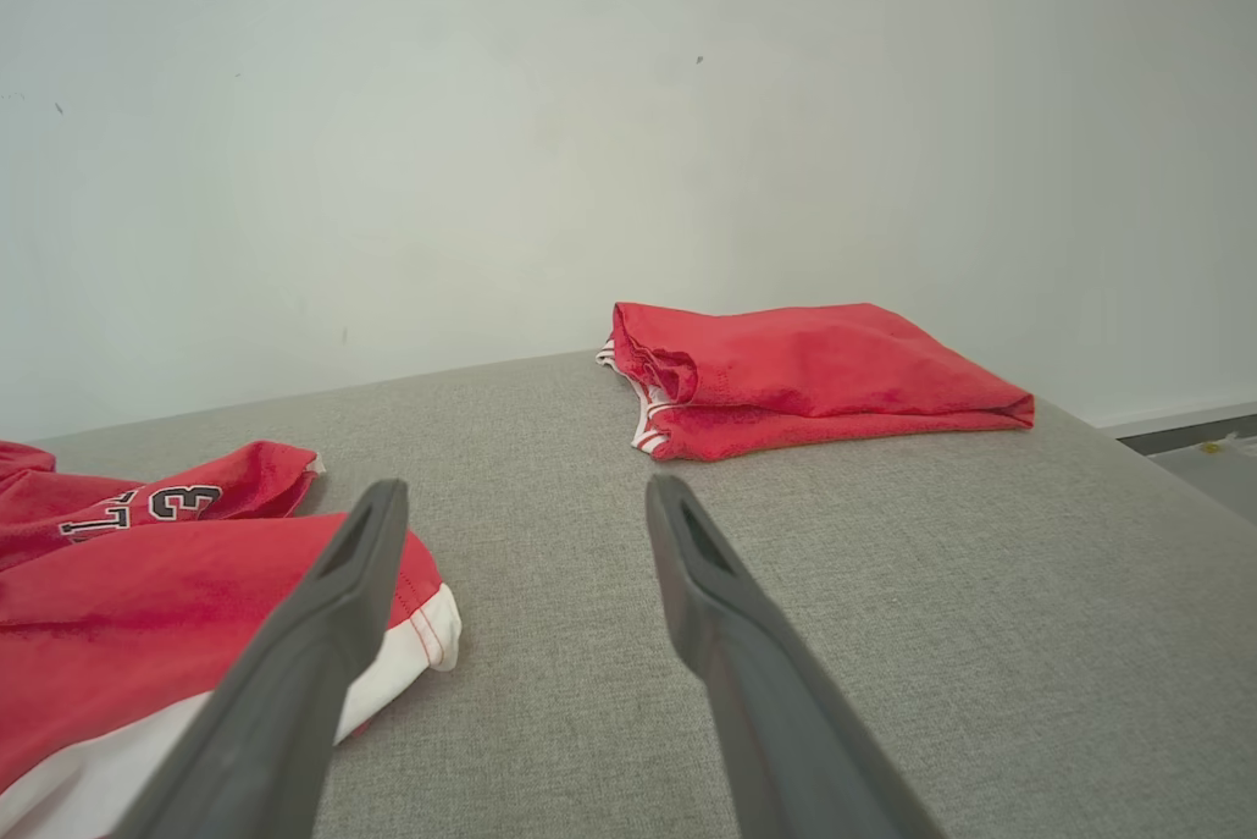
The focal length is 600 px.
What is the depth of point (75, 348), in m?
0.607
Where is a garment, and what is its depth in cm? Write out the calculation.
Position in the image: (787, 376)
Edge pixels: (630, 381), (1004, 381)
Size in pixels = 1004 - 630 = 374 px
Physical size ≈ 21.2 cm
Distance from the camera = focal length * physical size / size in pixels = 600 * 21.2 / 374 = 34.0 cm
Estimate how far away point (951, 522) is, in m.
0.263
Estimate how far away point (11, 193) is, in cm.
53.4
